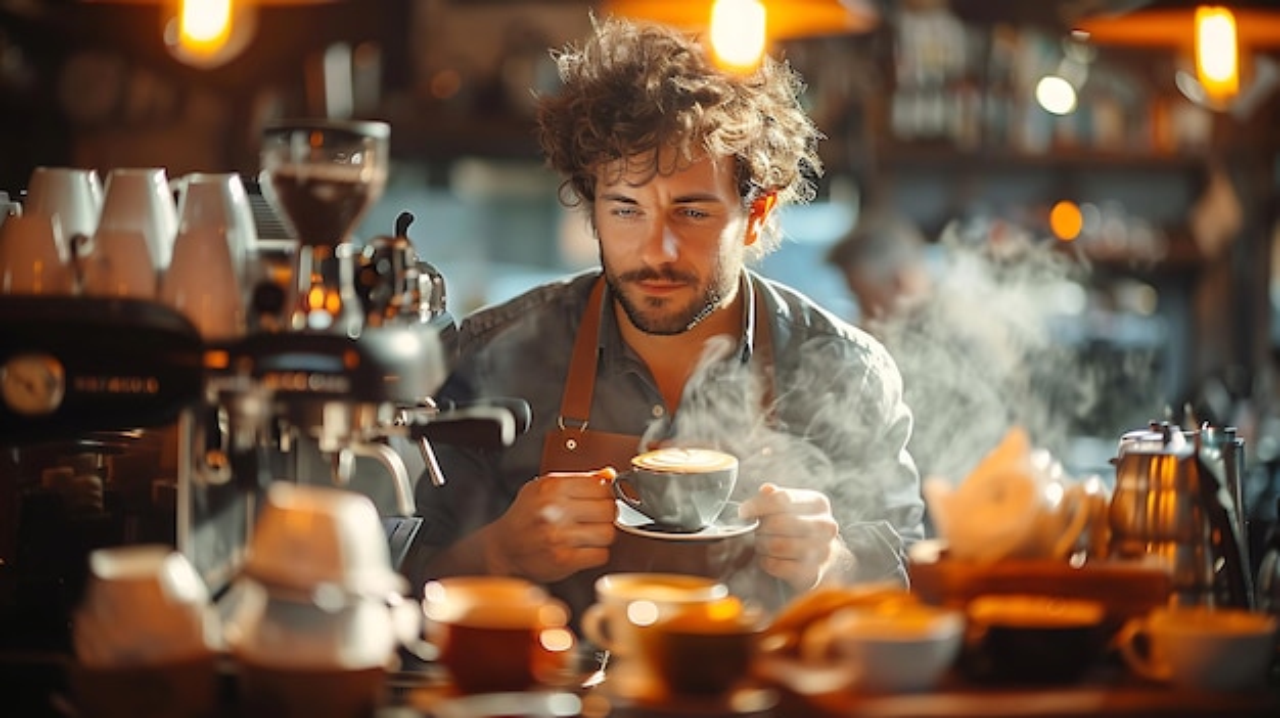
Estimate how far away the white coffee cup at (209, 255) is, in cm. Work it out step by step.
Edge pixels: (231, 172), (203, 336)
True span ≈ 20.7 cm
Apparent span = √((231 - 203)² + (336 - 172)²) = 166 px
Focal length ≈ 1640 px
Distance from the camera = focal length · true span / apparent span = 1640 · 20.7 / 166 = 204.5 cm
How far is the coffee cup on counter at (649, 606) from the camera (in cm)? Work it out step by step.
Edge pixels: (595, 593), (728, 593)
True span ≈ 15.2 cm
Apparent span = 728 - 595 = 133 px
Distance from the camera = focal length · true span / apparent span = 1640 · 15.2 / 133 = 187.4 cm
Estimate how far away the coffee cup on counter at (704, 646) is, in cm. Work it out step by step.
Edge pixels: (645, 646), (755, 646)
True span ≈ 11.6 cm
Apparent span = 755 - 645 = 110 px
Distance from the camera = focal length · true span / apparent span = 1640 · 11.6 / 110 = 172.9 cm
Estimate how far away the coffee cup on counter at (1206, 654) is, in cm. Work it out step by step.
Edge pixels: (1116, 642), (1271, 654)
True span ≈ 17.0 cm
Apparent span = √((1271 - 1116)² + (654 - 642)²) = 155 px
Distance from the camera = focal length · true span / apparent span = 1640 · 17.0 / 155 = 179.9 cm
